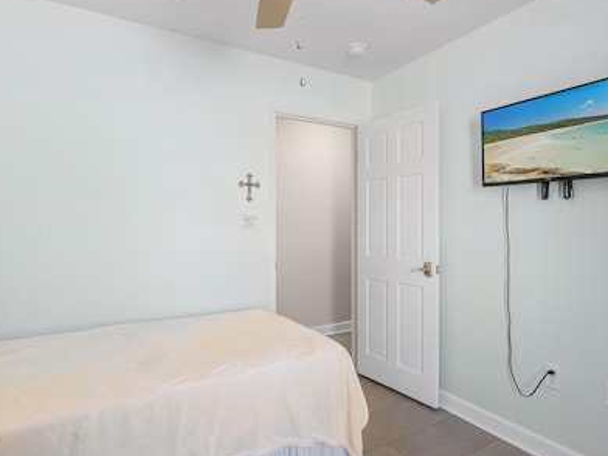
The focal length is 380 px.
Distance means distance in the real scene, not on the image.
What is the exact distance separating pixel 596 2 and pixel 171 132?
2.46 metres

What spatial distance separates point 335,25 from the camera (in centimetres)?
240

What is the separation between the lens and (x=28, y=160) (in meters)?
2.20

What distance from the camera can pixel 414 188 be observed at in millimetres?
2724

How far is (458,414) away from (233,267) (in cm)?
184

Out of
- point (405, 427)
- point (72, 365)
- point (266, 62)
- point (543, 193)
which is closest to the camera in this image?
point (72, 365)

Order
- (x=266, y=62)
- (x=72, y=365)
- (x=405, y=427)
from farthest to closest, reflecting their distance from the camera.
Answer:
1. (x=266, y=62)
2. (x=405, y=427)
3. (x=72, y=365)

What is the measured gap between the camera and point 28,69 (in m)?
2.21

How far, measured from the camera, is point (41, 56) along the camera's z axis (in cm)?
224

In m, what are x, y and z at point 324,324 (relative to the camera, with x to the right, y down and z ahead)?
(0.26, 1.11, 4.36)

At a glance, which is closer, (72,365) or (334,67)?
(72,365)

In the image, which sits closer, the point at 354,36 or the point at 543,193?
the point at 543,193

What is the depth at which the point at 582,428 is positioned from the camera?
1.87m

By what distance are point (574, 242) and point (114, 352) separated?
2.35m

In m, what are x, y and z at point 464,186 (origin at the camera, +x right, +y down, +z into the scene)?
(1.08, -0.27, 2.51)

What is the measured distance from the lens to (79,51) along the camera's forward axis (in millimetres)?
2336

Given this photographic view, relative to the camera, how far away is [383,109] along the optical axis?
10.6ft

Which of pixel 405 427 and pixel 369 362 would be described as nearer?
pixel 405 427

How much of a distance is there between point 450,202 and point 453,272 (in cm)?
48

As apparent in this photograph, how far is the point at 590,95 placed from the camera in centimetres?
172

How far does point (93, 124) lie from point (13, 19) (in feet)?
2.07

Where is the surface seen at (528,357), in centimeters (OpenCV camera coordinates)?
(129, 74, 212)

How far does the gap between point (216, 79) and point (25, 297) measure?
1.76 metres
